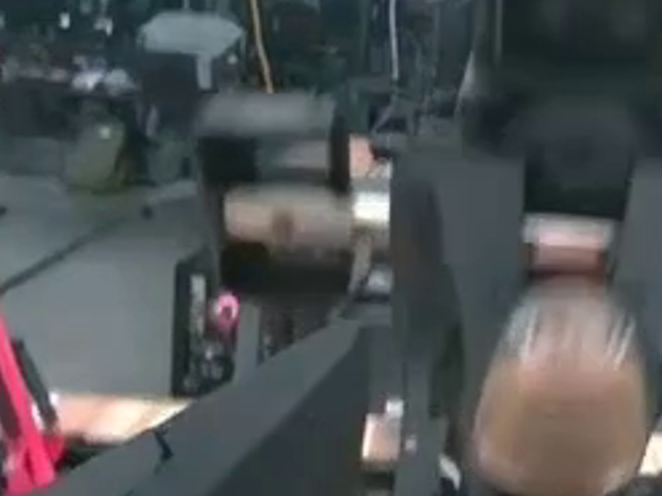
1. Which has more distance from the camera: the brown bottle at column 559, row 409 or the spot at column 620, row 188?
the spot at column 620, row 188
2. Is the spot at column 204, row 366 out past 50 inches from the camera? (yes/no)
yes
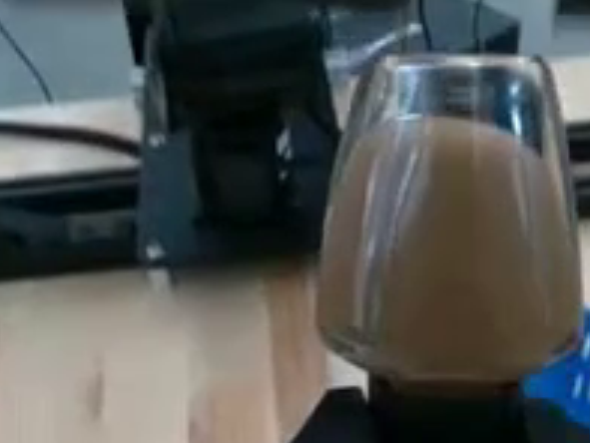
3. Which has more distance from the camera: the spot at column 459, row 360 or the spot at column 184, row 288?
the spot at column 184, row 288
4. Is the spot at column 28, row 142 out past 60 inches from the camera? (yes/no)
no
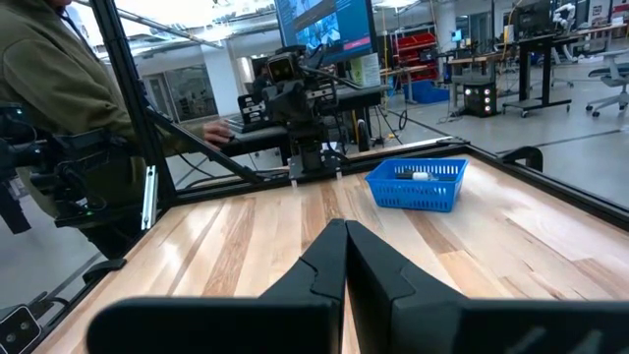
5. Which has more distance from the camera: the bin at column 418, row 185 or the person at column 59, row 88?
the person
6. Is the spot at column 560, row 130 out past 70 inches from the camera? (yes/no)
yes
